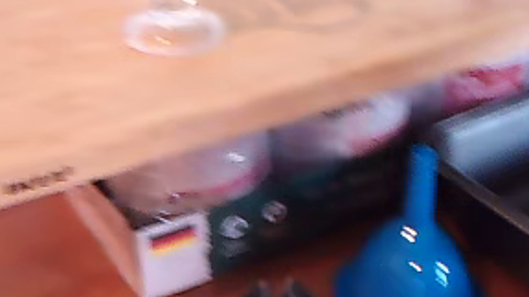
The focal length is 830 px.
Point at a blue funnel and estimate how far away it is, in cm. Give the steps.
Position in the image: (408, 292)
Edge pixels: (337, 277), (450, 240)
Apparent size = √((450 − 337)² + (277 − 240)²) = 119 px
Actual size ≈ 6.7 cm
Distance = focal length × actual size / apparent size = 830 × 6.7 / 119 = 46.7 cm
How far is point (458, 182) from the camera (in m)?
0.47
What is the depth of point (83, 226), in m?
0.54
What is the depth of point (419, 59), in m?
0.43
